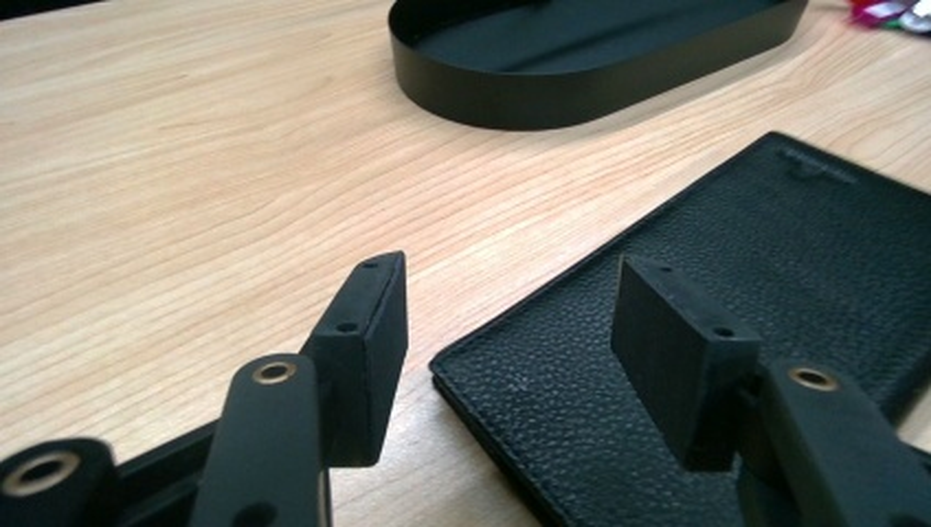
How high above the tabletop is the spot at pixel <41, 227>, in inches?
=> 0.0 inches
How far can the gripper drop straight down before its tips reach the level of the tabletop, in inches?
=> 1.9 inches
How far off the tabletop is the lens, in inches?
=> 5.4 inches
